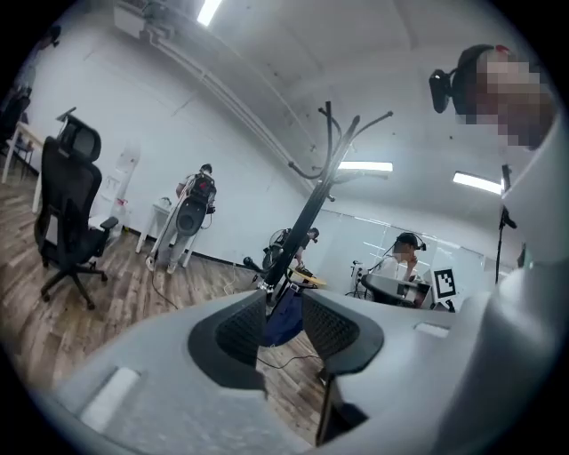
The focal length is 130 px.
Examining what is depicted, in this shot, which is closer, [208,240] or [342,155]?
[342,155]

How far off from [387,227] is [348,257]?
1.15 m

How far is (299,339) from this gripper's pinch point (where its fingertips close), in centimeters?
211.3

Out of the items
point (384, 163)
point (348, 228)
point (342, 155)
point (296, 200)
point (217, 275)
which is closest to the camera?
point (342, 155)

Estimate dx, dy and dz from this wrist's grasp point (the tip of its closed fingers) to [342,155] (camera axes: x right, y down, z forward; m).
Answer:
(0.203, -0.311, 0.317)

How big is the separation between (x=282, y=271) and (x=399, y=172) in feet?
12.17

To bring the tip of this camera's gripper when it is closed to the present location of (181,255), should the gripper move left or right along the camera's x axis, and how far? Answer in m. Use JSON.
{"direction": "left", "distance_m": 1.944}

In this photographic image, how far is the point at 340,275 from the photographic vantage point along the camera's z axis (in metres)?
2.77

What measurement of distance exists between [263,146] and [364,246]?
3.35m

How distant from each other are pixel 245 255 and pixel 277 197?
5.862ft

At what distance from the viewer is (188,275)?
5.683 ft

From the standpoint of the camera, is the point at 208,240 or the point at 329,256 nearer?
the point at 208,240

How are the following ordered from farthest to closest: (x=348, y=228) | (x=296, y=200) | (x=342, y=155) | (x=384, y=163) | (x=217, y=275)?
(x=296, y=200) → (x=348, y=228) → (x=217, y=275) → (x=384, y=163) → (x=342, y=155)

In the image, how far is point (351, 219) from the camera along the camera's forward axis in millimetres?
3260

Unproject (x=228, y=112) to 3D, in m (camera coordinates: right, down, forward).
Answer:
(-1.134, -2.358, 2.150)

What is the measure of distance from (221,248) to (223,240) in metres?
0.20

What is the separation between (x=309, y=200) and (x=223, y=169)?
8.863ft

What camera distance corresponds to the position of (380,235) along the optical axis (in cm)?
269.6

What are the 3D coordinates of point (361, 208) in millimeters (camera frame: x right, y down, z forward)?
(2049, -480, 3243)

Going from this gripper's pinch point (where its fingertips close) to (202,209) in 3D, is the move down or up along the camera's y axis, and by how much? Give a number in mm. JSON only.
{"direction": "up", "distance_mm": 257}

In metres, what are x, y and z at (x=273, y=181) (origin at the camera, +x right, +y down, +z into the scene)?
(-0.277, -1.176, 3.400)

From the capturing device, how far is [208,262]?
256.6 centimetres

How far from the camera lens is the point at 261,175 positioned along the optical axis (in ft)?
10.27

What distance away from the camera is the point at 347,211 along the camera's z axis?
11.254 feet

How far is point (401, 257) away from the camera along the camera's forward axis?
3.194 ft

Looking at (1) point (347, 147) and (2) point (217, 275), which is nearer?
(1) point (347, 147)

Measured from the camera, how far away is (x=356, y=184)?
10.716 feet
